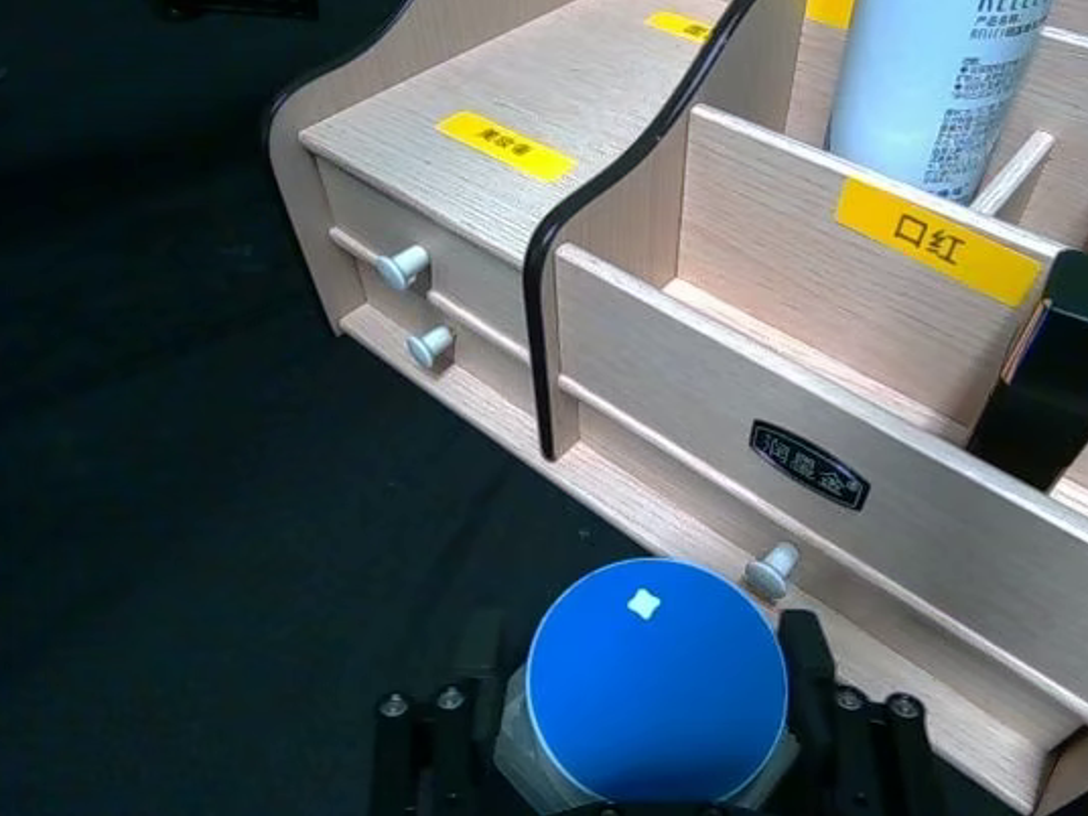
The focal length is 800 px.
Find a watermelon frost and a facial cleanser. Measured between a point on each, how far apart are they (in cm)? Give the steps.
Watermelon frost: pixel (656, 693), depth ≈ 16.0 cm
Facial cleanser: pixel (957, 31), depth ≈ 17.6 cm
Difference in the image plane ≈ 15.6 cm
Depth difference = 17.6 − 16.0 = 1.6 cm
Total distance = √(difference in the image plane² + depth difference²) = √(15.6² + 1.6²) = 15.7 cm
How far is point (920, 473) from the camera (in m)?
0.161
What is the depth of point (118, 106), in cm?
43.0
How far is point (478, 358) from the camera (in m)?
0.273
